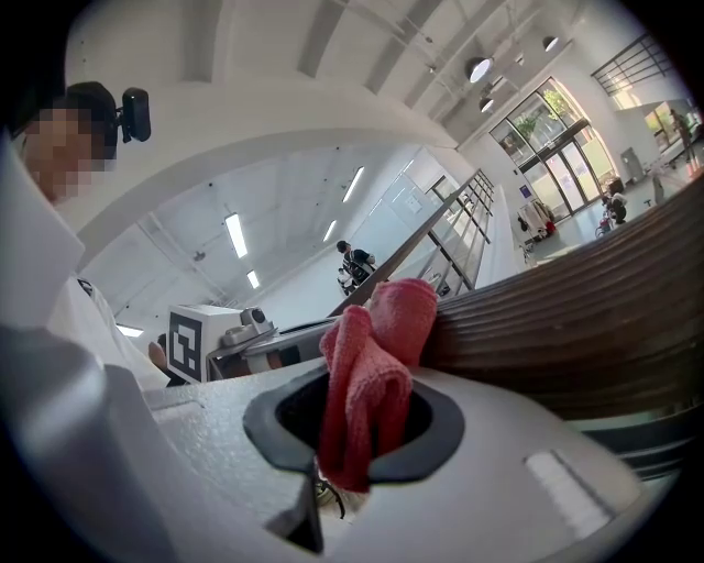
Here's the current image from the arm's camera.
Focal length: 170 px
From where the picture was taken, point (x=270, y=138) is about 83 centimetres away.
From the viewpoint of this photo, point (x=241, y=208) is 284 centimetres away.
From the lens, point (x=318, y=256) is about 615 centimetres away.
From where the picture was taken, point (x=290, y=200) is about 390 centimetres away.
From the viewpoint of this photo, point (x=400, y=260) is 104 centimetres away.
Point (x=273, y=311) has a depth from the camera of 485 centimetres.
